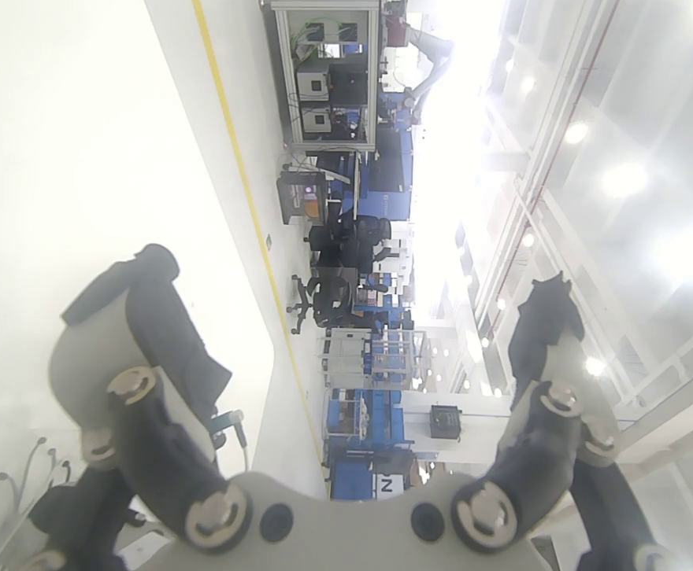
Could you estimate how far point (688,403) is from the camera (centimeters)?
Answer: 276.9 centimeters.
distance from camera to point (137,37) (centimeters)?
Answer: 38.9 centimeters.
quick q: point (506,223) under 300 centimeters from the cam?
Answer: No.
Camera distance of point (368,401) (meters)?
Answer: 6.084 meters.
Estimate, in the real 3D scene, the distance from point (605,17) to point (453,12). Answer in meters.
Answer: 2.304 meters.
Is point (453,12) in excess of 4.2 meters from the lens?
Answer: Yes.
